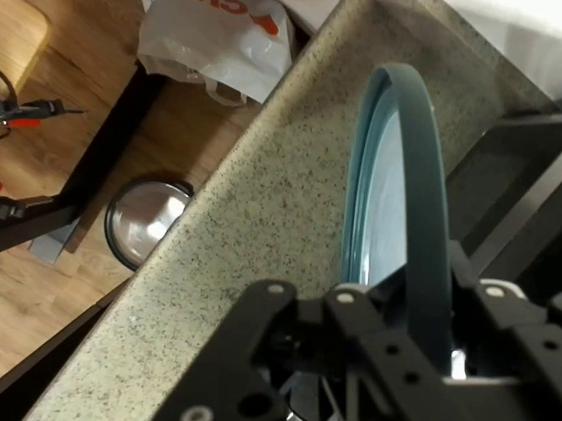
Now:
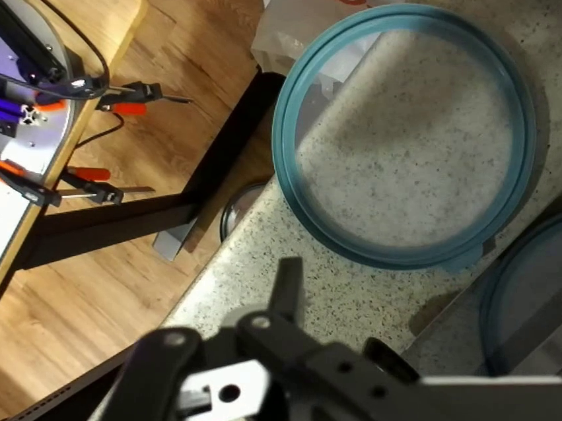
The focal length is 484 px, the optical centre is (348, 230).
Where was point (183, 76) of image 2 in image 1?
[51, 69]
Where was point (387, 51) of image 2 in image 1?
[290, 91]
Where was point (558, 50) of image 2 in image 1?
hidden
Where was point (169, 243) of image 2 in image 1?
[48, 246]
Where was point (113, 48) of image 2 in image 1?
[18, 70]
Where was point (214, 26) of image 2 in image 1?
[83, 19]
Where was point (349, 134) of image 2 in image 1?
[262, 158]
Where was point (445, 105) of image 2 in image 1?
[338, 134]
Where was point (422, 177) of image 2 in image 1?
[323, 190]
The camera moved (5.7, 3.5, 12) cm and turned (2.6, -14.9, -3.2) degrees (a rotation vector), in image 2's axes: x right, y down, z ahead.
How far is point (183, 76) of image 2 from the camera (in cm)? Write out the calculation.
Same point in image 1: (51, 69)
Lens distortion: small
Without the rotation = (51, 69) rotated by (-2.6, 14.9, 3.2) degrees = (213, 98)
Parallax in x = 213 - 183 = 30 px
Pixels from centre = 213 - 348 = -135 px
Depth = (focal length × move right - pixels from centre × move ahead) / parallax = (484 × 5.7 - (-135) × 12) / 30 = (2758.8 - (-1620)) / 30 = 4378.8 / 30 = 146.0 cm
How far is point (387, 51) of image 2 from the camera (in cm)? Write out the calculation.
Same point in image 1: (290, 91)
Lens distortion: small
Without the rotation = (290, 91) rotated by (-2.6, 14.9, 3.2) degrees = (424, 115)
Parallax in y = 115 - 51 = 64 px
Pixels from centre = 115 - 230 = -115 px
Depth = (focal length × move down - pixels from centre × move ahead) / parallax = (484 × 3.5 - (-115) × 12) / 64 = (1694 - (-1380)) / 64 = 3074 / 64 = 48.0 cm
